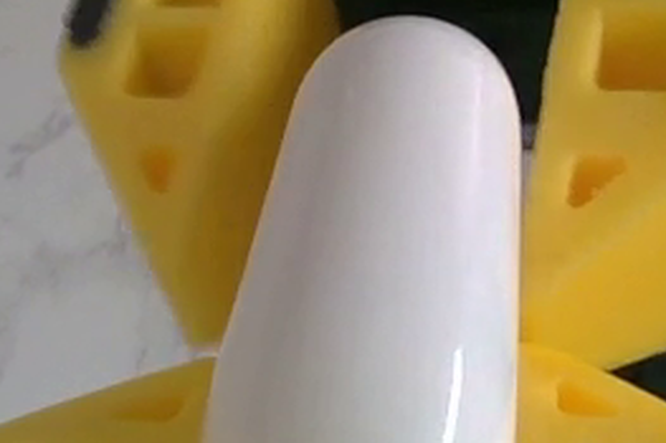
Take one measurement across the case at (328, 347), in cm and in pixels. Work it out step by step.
Real size ~ 2.0 cm
Endpoints: (226, 328), (518, 383)
Apparent size = sqrt((518 - 226)**2 + (383 - 328)**2) = 297 px
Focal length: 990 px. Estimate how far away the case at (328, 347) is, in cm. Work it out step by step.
Distance = focal length * real size / apparent size = 990 * 2.0 / 297 = 6.7 cm
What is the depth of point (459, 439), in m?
0.060
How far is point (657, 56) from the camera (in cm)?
10.1
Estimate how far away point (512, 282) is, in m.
0.075
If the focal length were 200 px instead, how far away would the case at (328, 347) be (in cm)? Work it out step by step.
Distance = focal length * real size / apparent size = 200 * 2.0 / 297 = 1.3 cm
